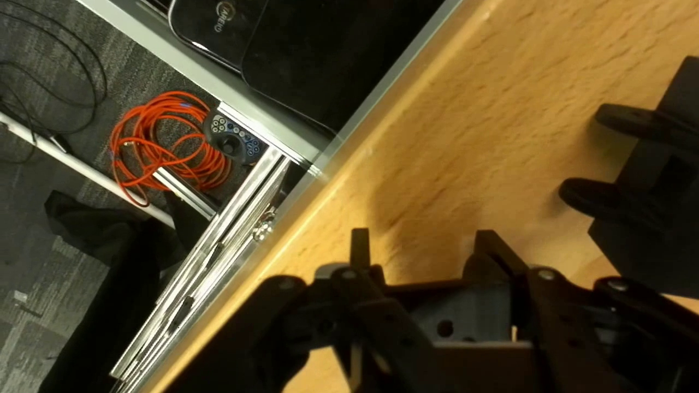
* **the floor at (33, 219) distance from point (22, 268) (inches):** 10.4
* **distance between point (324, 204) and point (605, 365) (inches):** 4.7
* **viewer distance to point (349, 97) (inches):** 10.7
